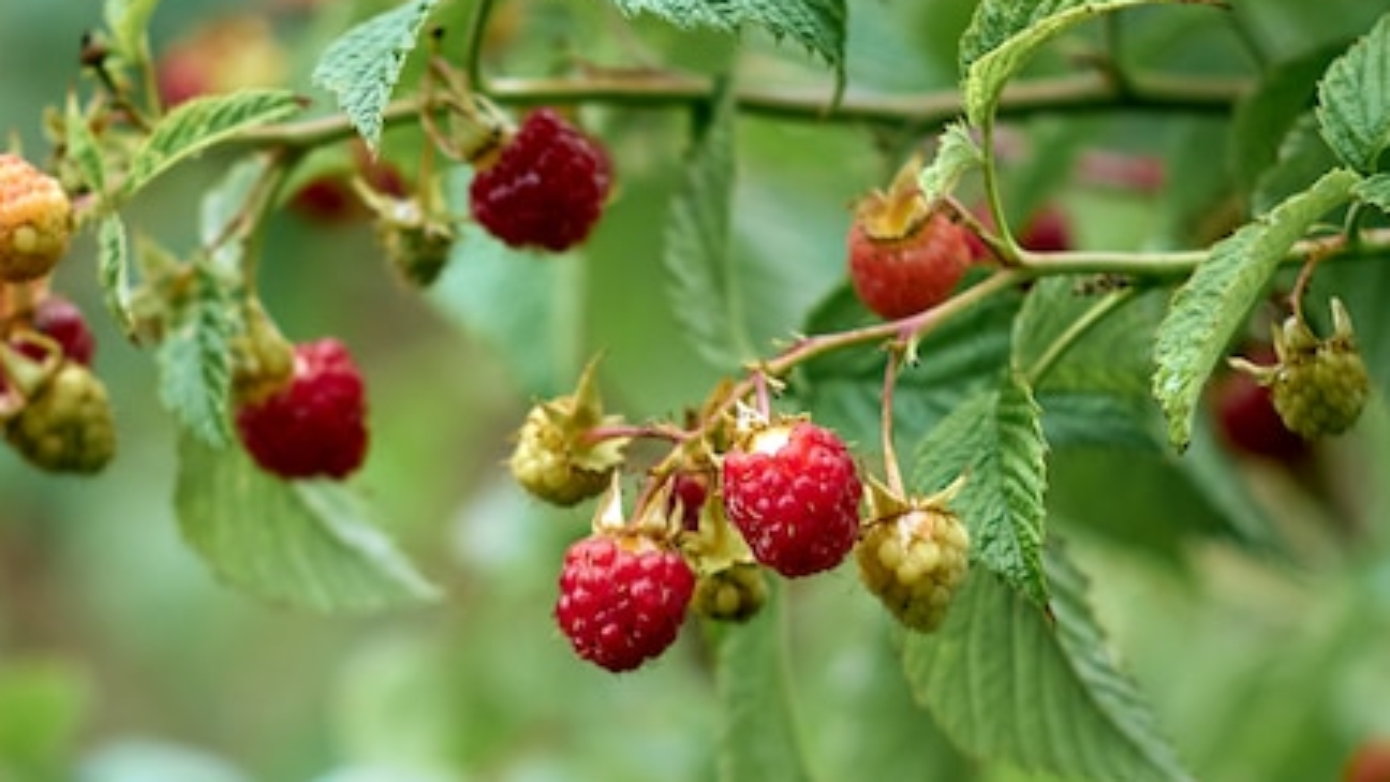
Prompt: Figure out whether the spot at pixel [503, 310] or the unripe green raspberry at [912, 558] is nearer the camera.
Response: The unripe green raspberry at [912, 558]

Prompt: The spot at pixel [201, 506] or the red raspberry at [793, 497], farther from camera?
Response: The spot at pixel [201, 506]

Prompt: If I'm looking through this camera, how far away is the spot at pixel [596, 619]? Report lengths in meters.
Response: 0.447 m

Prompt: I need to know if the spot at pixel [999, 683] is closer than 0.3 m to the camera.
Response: No

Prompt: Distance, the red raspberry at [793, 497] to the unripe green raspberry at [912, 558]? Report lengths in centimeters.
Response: 1.9 cm

